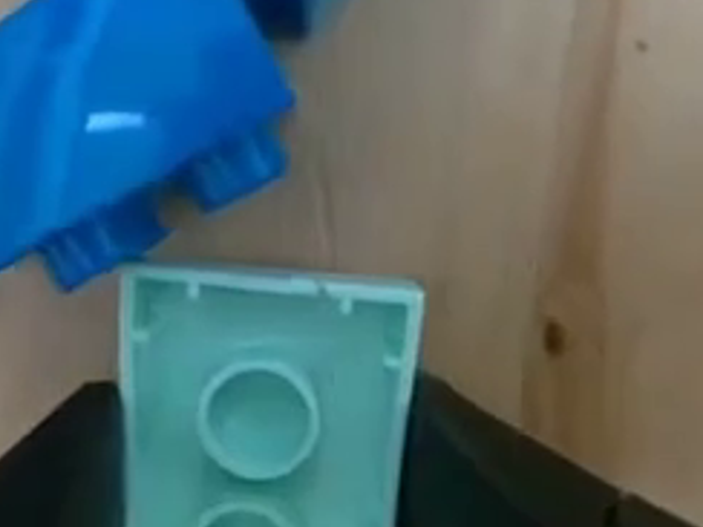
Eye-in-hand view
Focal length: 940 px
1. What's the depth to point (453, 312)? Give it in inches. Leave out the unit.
4.2
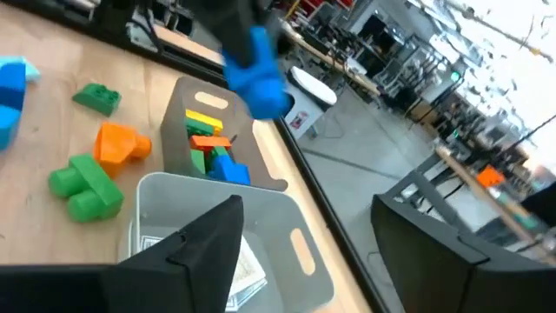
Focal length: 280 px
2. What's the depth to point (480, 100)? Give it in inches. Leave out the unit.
160.8
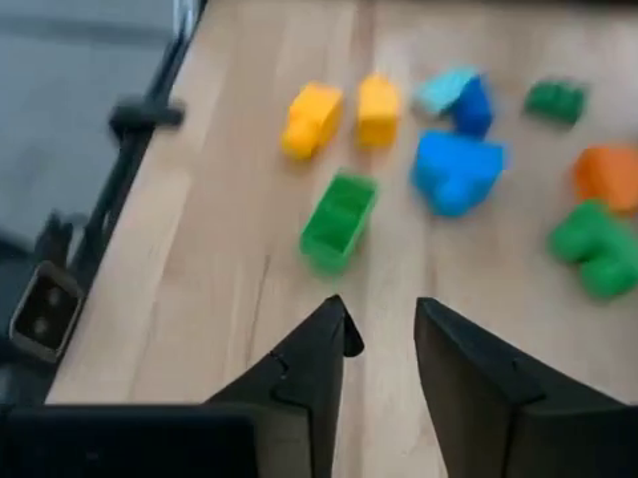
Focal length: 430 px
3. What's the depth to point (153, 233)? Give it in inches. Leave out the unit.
12.6
